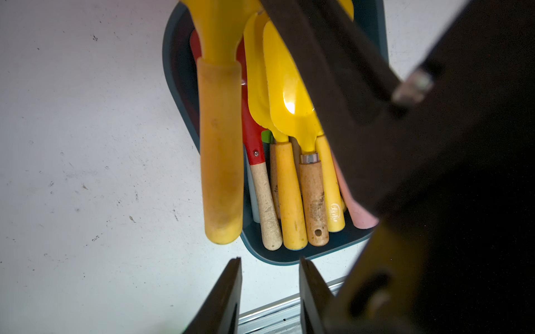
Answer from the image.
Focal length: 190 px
<question>which direction should the robot hand go, and how much, to face the handle @ (229, 158) straight on
Use inches. Just the number. Count right and down as positive.</question>
<answer>[-0.8, -1.8]</answer>
<question>Still short of the handle @ (229, 158) after the jaws advance 2 inches straight ahead? Write 1 for yes and 0 for no.</question>
<answer>0</answer>
